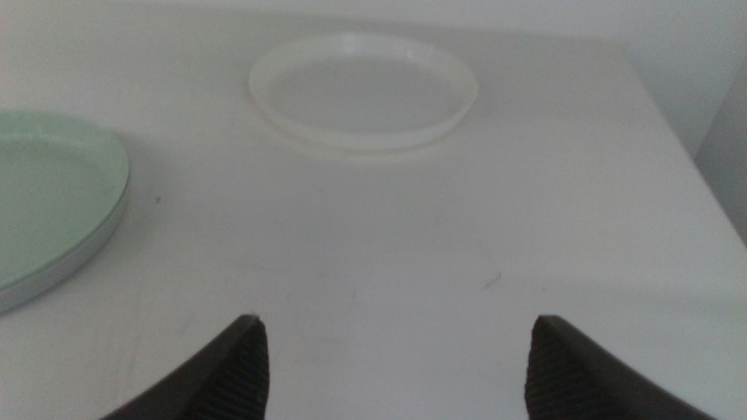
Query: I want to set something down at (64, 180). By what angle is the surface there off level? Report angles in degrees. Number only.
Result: 0
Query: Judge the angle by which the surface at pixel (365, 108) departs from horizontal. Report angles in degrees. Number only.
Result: 1
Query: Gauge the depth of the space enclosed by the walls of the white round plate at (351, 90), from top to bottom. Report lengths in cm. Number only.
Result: 1.6
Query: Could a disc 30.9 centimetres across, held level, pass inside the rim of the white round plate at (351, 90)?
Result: No
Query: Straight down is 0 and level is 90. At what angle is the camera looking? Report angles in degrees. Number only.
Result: 49
